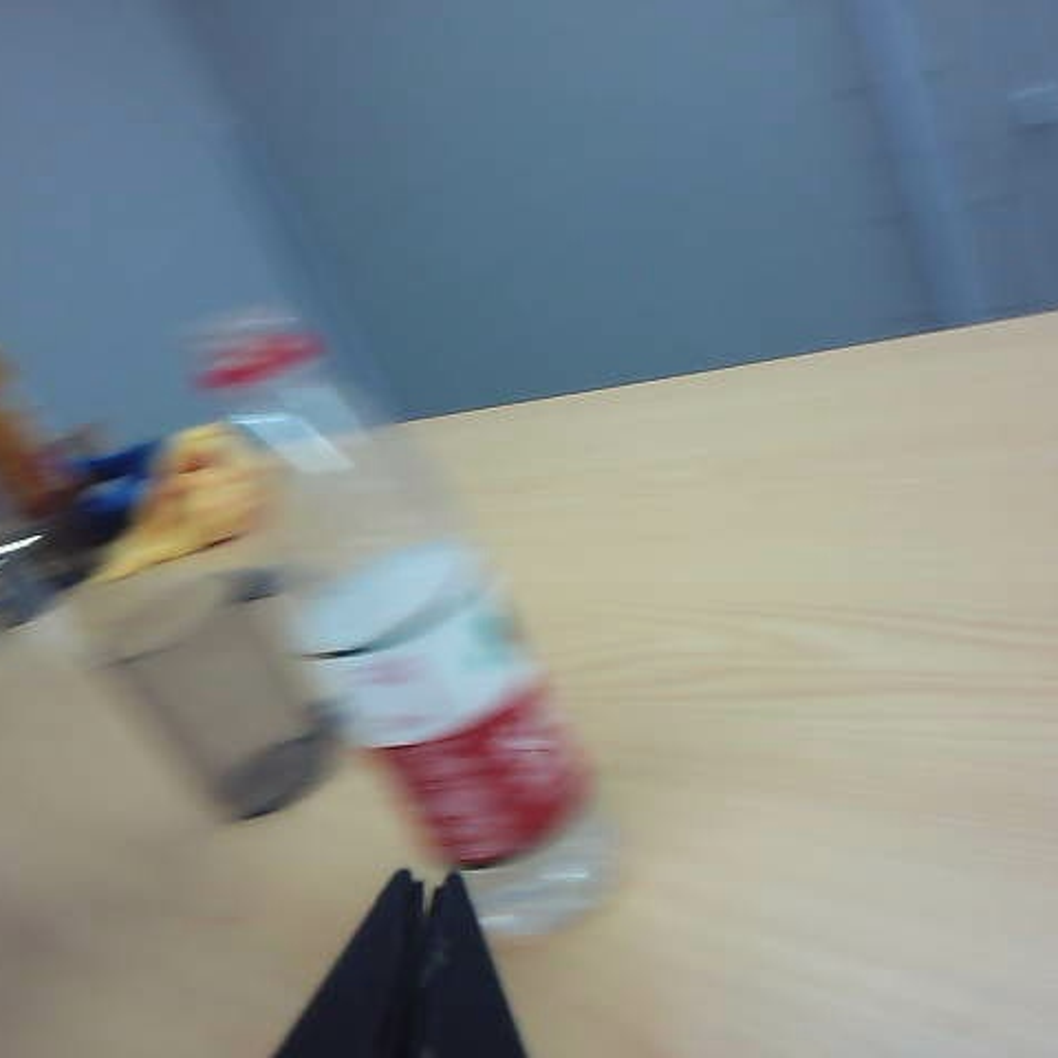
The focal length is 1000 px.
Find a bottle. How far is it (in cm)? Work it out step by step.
Location: (433, 673)
Endpoints: (312, 663), (489, 568)
Apparent size = sqrt((489 - 312)^2 + (663 - 568)^2) = 201 px
Actual size ≈ 6.5 cm
Depth = focal length * actual size / apparent size = 1000 * 6.5 / 201 = 32.3 cm
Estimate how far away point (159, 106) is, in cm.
214.6
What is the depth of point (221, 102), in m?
2.296
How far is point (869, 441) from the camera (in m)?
0.587
